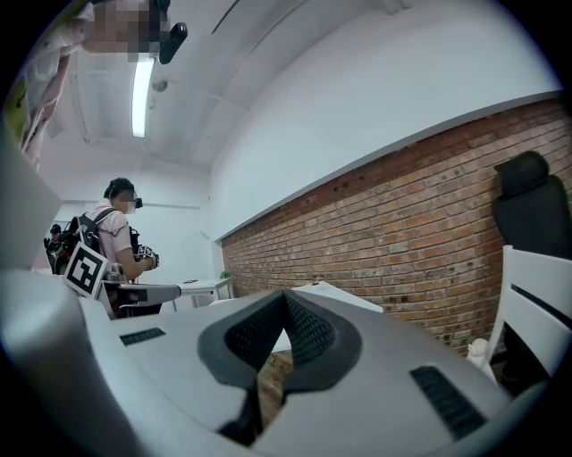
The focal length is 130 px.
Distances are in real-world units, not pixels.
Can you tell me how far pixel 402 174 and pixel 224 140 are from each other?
2684mm

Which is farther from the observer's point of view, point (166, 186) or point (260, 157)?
point (166, 186)

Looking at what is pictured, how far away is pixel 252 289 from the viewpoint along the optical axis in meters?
1.625

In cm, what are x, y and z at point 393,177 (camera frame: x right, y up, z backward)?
(60.5, 27.4, -62.1)

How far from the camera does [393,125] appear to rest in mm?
486

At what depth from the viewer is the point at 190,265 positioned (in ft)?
6.608

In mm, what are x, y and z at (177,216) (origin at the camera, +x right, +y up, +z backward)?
(-2034, 157, -2050)

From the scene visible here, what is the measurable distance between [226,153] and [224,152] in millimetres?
124

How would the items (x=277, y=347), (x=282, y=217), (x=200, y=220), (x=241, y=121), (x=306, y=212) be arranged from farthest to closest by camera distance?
(x=200, y=220)
(x=241, y=121)
(x=282, y=217)
(x=306, y=212)
(x=277, y=347)

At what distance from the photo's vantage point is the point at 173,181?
2.104 meters

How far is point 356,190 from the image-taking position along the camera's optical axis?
0.784 metres

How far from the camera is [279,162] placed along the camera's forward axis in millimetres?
1081

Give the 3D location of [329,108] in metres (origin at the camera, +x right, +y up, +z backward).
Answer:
(0.291, 0.817, -0.735)

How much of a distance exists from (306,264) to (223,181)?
73.04 inches

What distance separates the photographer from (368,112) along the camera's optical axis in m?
0.563

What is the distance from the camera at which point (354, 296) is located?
537 millimetres

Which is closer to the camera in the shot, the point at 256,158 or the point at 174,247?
the point at 256,158

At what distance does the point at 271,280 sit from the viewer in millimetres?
1352

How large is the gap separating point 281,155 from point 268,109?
755 millimetres

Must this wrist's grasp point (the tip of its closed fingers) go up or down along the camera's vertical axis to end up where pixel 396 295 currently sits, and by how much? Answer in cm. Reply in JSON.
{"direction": "down", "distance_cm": 35.2}

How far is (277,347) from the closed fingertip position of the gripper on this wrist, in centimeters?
35.7

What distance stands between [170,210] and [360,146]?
2891 millimetres

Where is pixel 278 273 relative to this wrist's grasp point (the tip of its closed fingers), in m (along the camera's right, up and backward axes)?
(-0.086, -0.431, -1.172)

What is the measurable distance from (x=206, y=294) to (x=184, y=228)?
4.563ft

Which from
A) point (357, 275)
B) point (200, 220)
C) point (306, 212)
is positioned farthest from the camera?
point (200, 220)

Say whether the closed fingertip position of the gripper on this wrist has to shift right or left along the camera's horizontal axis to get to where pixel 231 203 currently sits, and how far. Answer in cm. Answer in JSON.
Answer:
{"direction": "left", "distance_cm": 75.9}

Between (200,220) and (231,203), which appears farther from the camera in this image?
(200,220)
